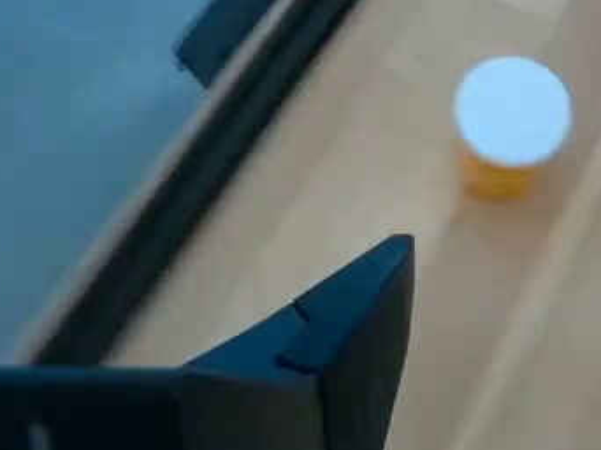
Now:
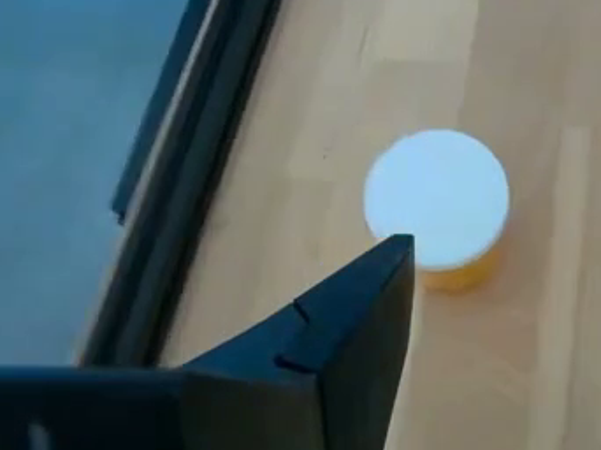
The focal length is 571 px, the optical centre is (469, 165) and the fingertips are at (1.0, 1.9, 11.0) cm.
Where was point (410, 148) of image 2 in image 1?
[498, 68]
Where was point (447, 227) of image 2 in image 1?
[512, 133]
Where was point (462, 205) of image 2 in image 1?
[530, 119]
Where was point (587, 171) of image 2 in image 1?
out of view
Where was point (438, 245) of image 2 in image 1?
[502, 144]
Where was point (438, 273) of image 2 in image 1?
[490, 166]
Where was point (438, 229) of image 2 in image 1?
[505, 133]
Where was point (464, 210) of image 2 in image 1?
[530, 125]
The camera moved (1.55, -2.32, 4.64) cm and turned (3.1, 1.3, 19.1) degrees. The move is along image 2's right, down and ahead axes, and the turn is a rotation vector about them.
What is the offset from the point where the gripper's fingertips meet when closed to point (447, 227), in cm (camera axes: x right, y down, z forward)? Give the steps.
Match in image 1: (512, 133)
Lens distortion: small
With the camera's turn undone = (512, 133) rotated by (-3.1, -1.3, -19.1) degrees = (491, 153)
Disparity in y = 153 - 227 = -74 px
Pixels from centre = 153 - 165 = -12 px
Depth = (focal length * move down - pixels from centre * move ahead) / disparity = (571 * (-2.32) - (-12) * 4.64) / (-74) = (-1324.72 - (-55.68)) / (-74) = -1269.04 / (-74) = 17.1 cm
Right of the camera = (x - centre x) * depth / focal length = (447 - 469) * 17.1 / 571 = -0.7 cm
Down from the camera = (y - centre y) * depth / focal length = (227 - 165) * 17.1 / 571 = 1.9 cm
Offset = (right, down, depth) - fingertips = (-0.7, 1.9, 17.1) - (1.0, 1.9, 11.0) = (-1.7, 0.0, 6.1) cm
Between the fingers? no
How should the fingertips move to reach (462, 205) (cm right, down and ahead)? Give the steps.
Match in image 1: (530, 119)
Lens distortion: small
With the camera's turn undone = (530, 119) rotated by (-3.1, -1.3, -19.1) degrees = (504, 134)
Disparity in y = 134 - 205 = -71 px
Pixels from centre = 134 - 165 = -31 px
Depth = (focal length * move down - pixels from centre * move ahead) / disparity = (571 * (-2.32) - (-31) * 4.64) / (-71) = (-1324.72 - (-143.84)) / (-71) = -1180.88 / (-71) = 16.6 cm
Right of the camera = (x - centre x) * depth / focal length = (462 - 469) * 16.6 / 571 = -0.2 cm
Down from the camera = (y - centre y) * depth / focal length = (205 - 165) * 16.6 / 571 = 1.2 cm
Offset = (right, down, depth) - fingertips = (-0.2, 1.2, 16.6) - (1.0, 1.9, 11.0) = (-1.2, -0.7, 5.6) cm
Between the fingers? no
